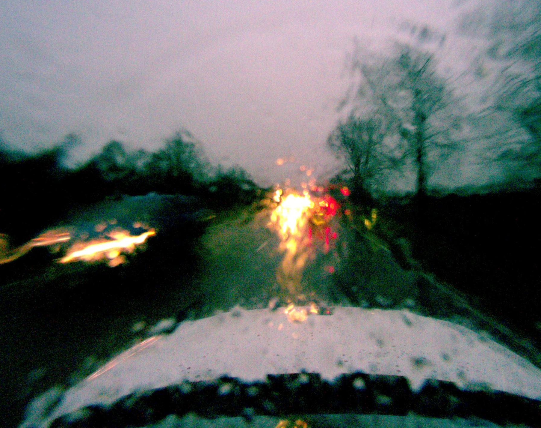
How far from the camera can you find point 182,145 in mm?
29112

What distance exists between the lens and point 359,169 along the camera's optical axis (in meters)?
29.3

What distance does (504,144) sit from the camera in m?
8.36

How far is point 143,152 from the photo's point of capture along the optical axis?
852 inches

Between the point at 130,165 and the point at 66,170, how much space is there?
7.77 m

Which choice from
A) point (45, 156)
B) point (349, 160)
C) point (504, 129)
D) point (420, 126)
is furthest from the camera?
point (349, 160)

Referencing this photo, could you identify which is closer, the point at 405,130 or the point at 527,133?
the point at 527,133

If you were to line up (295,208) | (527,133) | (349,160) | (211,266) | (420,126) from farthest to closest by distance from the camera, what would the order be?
(295,208) → (349,160) → (420,126) → (527,133) → (211,266)

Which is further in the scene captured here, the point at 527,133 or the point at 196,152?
the point at 196,152

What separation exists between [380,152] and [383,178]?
2697 mm

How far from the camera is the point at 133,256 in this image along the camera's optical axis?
5.28m

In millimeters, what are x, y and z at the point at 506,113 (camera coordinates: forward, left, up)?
(7705, -7095, 2971)

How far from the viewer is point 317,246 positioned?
60.3ft

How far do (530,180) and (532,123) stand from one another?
74.2 inches

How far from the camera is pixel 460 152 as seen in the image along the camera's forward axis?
1116 centimetres

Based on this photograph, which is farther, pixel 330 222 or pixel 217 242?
pixel 330 222

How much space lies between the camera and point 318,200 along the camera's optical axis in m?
18.7

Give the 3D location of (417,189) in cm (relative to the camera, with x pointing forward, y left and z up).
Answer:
(1298, -703, 113)

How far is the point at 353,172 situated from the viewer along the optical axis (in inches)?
1389

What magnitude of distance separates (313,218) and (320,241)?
1.52 m

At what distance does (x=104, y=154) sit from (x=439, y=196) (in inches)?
813

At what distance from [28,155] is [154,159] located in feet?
34.2

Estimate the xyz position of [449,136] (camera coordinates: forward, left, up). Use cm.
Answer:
(1192, -803, 339)
